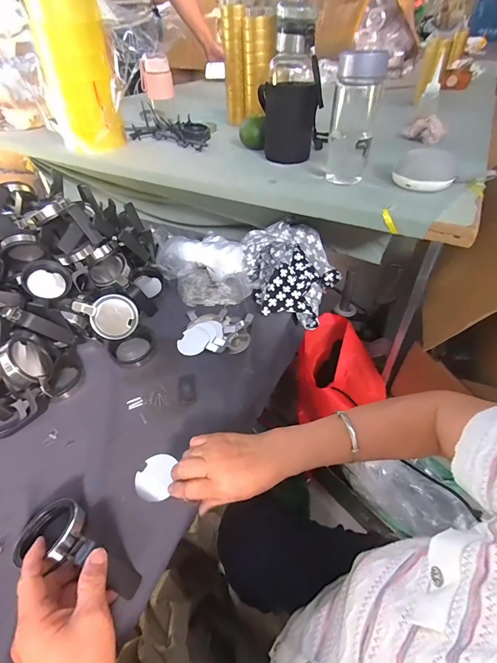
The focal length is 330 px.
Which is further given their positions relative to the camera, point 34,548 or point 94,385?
point 94,385

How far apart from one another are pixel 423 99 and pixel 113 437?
3.301 ft

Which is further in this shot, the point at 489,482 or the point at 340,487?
the point at 340,487

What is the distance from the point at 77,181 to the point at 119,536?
0.926 m

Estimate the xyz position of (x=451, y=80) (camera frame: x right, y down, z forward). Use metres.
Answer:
(0.703, -0.869, 1.160)

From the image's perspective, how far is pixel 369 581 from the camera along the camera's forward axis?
29.2 centimetres

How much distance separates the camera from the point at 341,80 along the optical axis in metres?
0.490

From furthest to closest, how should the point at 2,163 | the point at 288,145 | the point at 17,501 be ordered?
the point at 2,163 > the point at 288,145 > the point at 17,501

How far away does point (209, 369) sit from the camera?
0.526m

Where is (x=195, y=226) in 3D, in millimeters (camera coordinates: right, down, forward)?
(-150, -295, 940)

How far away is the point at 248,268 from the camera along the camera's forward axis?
66.7cm

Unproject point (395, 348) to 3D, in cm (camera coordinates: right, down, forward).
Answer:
(36.4, 4.2, 82.9)

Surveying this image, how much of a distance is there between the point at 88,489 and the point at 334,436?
0.299 m

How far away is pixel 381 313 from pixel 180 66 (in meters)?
1.690

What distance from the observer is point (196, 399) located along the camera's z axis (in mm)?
493

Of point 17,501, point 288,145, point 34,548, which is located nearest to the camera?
point 34,548

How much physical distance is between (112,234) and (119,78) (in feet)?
1.158

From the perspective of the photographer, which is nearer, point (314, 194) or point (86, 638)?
point (86, 638)

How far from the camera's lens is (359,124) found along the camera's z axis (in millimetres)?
534

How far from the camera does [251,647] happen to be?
0.550m

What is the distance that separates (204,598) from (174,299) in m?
0.551

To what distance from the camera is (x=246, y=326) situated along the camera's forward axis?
22.93 inches

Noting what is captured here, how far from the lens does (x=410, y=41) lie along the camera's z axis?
1.319 metres
